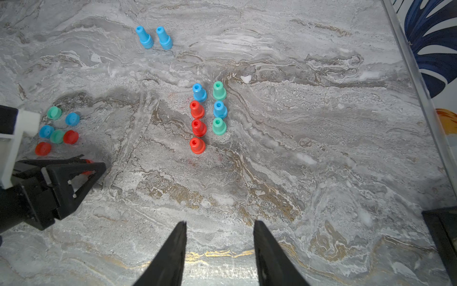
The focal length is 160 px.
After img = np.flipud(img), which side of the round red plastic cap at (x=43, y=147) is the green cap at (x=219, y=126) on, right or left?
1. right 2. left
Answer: 1
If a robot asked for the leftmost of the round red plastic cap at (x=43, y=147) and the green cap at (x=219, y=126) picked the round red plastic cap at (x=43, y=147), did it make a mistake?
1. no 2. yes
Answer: 1
